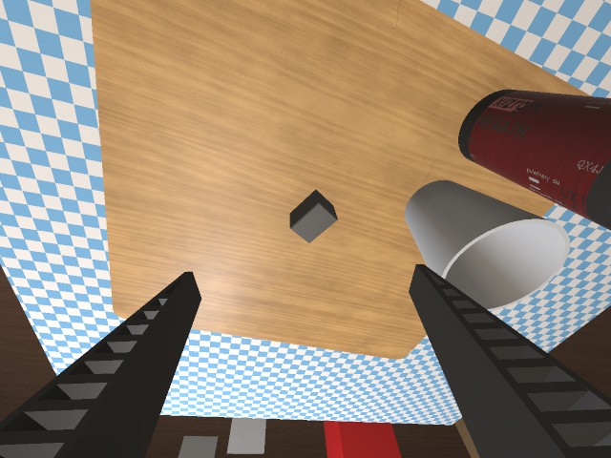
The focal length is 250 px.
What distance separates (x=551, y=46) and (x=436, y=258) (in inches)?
7.21

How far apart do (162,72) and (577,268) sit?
1.665 ft

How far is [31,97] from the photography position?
185mm

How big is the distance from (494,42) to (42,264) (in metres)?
0.47

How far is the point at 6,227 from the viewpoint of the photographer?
0.24m

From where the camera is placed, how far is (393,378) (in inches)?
17.74

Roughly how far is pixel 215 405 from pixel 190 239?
0.38 m

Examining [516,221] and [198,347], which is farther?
[198,347]

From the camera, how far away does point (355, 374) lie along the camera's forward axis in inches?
17.11

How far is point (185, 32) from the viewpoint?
0.17 metres

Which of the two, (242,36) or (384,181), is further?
(384,181)

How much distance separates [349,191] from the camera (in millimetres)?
241

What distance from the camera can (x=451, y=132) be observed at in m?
0.22

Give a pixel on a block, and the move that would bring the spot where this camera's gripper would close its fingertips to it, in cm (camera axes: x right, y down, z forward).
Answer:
(312,217), offset (0.7, -3.6, 10.2)

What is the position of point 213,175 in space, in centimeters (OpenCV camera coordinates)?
(-8.3, -4.9, 22.4)

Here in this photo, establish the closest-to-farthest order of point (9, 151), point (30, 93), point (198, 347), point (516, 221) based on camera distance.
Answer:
point (516, 221)
point (30, 93)
point (9, 151)
point (198, 347)

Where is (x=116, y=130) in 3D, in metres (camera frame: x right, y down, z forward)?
(-0.152, -0.079, 0.199)

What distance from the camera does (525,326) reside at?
38.8 centimetres

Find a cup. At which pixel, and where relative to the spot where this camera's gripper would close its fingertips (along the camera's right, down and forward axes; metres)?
(493, 258), offset (0.167, 0.001, 0.102)
